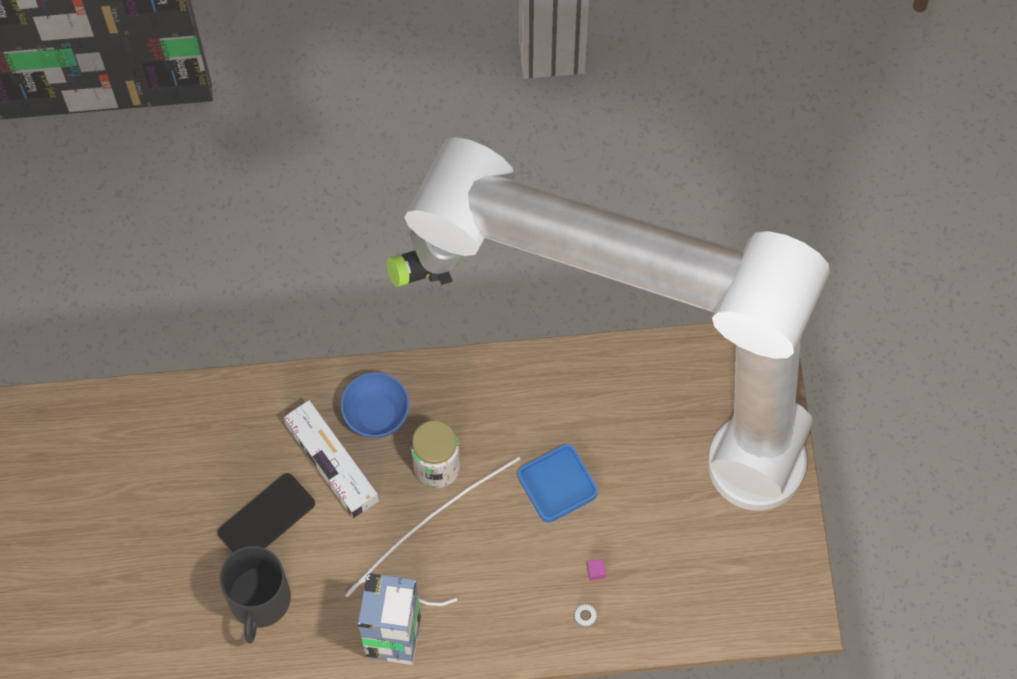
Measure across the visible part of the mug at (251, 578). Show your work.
Physical span ≈ 12.0 cm
Edges: (237, 549), (274, 623)
Span in the image = √((274 - 237)² + (623 - 549)²) = 83 px
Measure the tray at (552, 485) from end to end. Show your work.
Physical span ≈ 9.6 cm
Edges: (529, 498), (586, 467)
Span in the image = √((586 - 529)² + (498 - 467)²) = 65 px
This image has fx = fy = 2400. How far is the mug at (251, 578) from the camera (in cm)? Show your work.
Depth = focal length · physical span / span in the image = 2400 · 12.0 / 83 = 347.0 cm
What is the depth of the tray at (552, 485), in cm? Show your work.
Depth = focal length · physical span / span in the image = 2400 · 9.6 / 65 = 354.5 cm
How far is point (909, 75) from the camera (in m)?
4.822
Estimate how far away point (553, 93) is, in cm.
481.2
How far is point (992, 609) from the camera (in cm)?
442.0
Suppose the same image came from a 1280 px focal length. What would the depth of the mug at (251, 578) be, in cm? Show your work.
Depth = focal length · physical span / span in the image = 1280 · 12.0 / 83 = 185.1 cm
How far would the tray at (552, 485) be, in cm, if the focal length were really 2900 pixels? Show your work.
Depth = focal length · physical span / span in the image = 2900 · 9.6 / 65 = 428.3 cm
